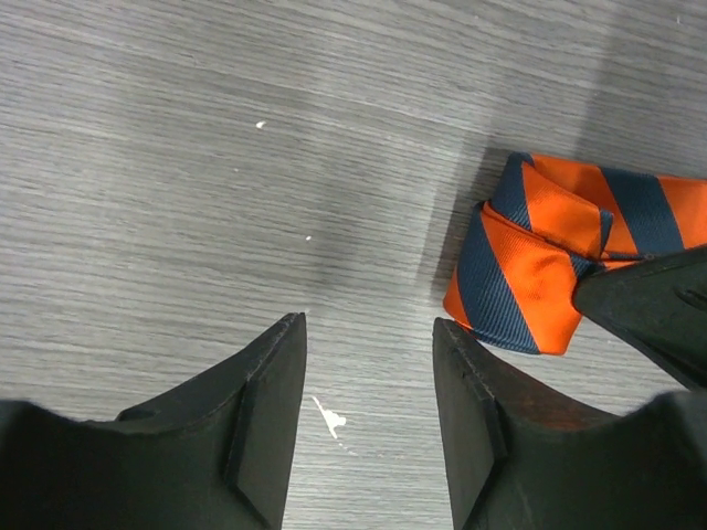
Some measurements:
Q1. Can you tell how far the point at 139,179 is from the camera in cm?
A1. 17.5 cm

Q2. Camera-to-roll seen at 526,271 range in cm?
A2. 16.6 cm

Q3. Please tell me the depth of the point at 472,468 as seen from the camera. (Unit: cm)
A3. 8.8 cm

Q4. Tell me the distance between the camera and the point at 568,31. (Unit: cm)
A4. 17.8 cm

Q5. Length of the straight line joining the roll seen at 526,271 and the point at 156,45 in cm?
A5. 14.9 cm

Q6. distance camera the point at 48,231
(Unit: cm)
A6. 17.6 cm

